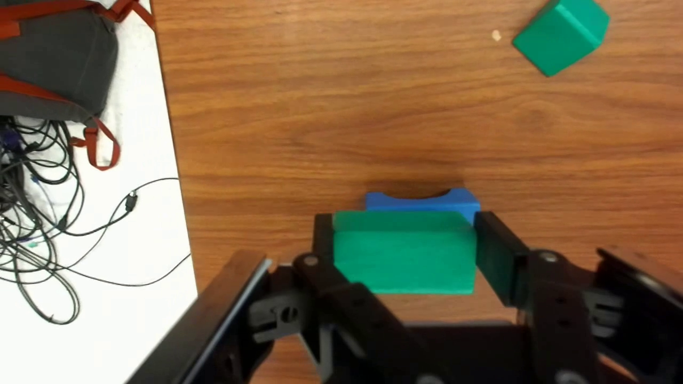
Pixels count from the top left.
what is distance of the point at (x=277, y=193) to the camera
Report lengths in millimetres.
239 mm
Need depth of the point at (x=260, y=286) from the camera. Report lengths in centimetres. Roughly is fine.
11 cm
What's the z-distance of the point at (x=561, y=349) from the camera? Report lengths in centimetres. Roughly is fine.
8 cm
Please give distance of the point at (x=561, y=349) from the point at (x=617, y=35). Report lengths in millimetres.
196 mm
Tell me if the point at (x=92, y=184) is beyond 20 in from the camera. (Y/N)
Y
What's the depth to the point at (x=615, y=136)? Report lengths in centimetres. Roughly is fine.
22 cm
